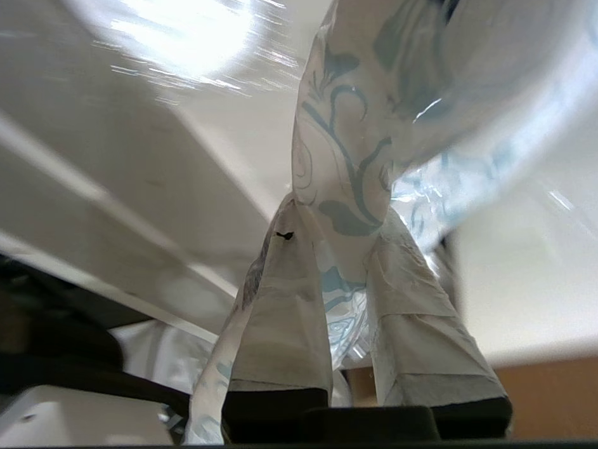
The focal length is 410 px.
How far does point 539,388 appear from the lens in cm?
63.4

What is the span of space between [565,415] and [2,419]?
72.3 centimetres

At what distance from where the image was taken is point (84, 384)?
44.8 cm

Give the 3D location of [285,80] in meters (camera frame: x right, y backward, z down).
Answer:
(-0.015, -0.419, -0.145)

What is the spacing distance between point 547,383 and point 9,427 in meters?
0.711

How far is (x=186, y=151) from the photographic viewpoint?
455 mm

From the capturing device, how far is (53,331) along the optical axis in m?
0.477

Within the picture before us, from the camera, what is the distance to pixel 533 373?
2.118 feet

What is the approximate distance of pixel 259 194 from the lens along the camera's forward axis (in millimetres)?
575

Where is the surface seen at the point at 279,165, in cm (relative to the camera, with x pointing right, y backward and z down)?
(-2.6, -52.7, -7.5)

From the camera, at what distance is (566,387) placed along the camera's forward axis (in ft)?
2.044

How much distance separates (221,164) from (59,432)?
0.328 m

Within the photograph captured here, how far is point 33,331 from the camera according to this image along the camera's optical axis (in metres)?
0.461

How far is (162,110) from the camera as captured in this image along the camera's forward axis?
1.397ft

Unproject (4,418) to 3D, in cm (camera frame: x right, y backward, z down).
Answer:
(-28.3, -38.7, 18.6)
